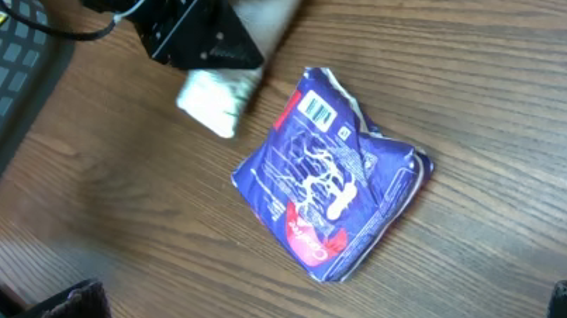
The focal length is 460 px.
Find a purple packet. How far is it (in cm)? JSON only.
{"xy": [331, 180], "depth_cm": 34.3}
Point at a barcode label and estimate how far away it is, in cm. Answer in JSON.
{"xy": [315, 107], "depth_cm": 36.1}
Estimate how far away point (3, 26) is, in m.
0.546
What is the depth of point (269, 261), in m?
0.423
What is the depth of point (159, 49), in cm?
33.8
